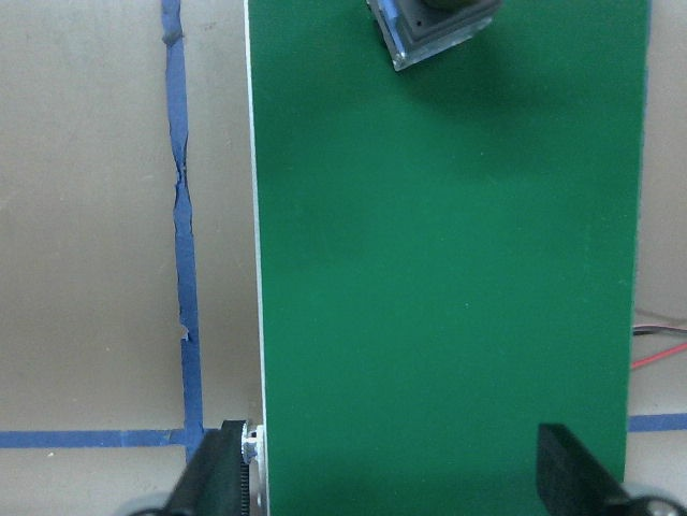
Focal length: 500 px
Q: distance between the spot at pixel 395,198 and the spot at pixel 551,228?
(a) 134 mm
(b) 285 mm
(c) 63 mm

c

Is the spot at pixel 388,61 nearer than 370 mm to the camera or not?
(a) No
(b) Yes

b

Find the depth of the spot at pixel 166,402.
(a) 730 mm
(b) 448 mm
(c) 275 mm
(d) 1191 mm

c

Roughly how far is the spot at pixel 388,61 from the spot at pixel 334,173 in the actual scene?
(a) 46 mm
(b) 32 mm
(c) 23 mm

a

